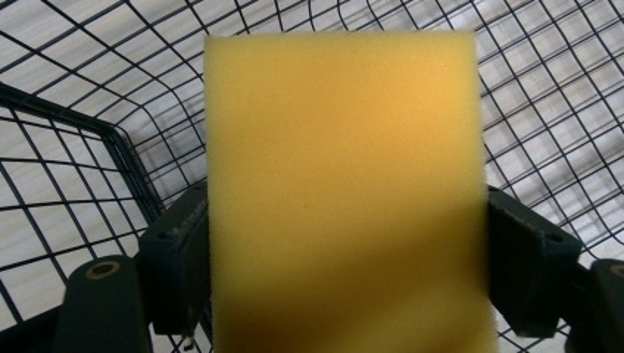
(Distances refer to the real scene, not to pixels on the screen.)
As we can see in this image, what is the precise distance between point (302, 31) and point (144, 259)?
0.114 metres

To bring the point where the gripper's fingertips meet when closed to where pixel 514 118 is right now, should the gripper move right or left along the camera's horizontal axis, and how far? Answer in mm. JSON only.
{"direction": "right", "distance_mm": 77}

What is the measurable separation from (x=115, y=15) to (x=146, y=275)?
0.129 m

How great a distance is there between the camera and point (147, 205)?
13.6 centimetres

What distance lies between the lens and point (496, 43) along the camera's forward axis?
13.8 centimetres

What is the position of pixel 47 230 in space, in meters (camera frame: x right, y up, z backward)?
(-0.115, -0.023, -0.137)

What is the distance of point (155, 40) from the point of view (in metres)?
0.139

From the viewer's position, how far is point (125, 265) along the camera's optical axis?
0.210 ft

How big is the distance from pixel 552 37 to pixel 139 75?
7.11 inches

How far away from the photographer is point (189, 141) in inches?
5.39

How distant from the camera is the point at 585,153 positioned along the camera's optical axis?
5.32 inches

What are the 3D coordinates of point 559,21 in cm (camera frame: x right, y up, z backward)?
(10.8, 6.8, -13.8)

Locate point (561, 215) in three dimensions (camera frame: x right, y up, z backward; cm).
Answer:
(10.6, -1.6, -13.5)

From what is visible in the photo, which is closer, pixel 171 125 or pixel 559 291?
pixel 559 291

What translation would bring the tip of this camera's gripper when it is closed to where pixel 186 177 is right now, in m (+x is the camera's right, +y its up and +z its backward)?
(-0.064, 0.007, -0.023)

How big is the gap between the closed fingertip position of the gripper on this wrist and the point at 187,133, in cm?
7.2

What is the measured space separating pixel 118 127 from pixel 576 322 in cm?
15.9

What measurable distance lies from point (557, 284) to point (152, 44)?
0.534ft

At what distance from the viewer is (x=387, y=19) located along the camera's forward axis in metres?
0.139

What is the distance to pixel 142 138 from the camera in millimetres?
137

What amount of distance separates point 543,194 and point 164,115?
16.6 centimetres

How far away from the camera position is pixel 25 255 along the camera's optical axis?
0.137 meters

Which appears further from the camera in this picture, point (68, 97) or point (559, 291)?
point (68, 97)

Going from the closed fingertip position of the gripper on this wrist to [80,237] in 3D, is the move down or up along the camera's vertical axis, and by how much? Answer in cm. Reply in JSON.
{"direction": "down", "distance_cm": 1.9}

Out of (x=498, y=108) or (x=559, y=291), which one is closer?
(x=559, y=291)
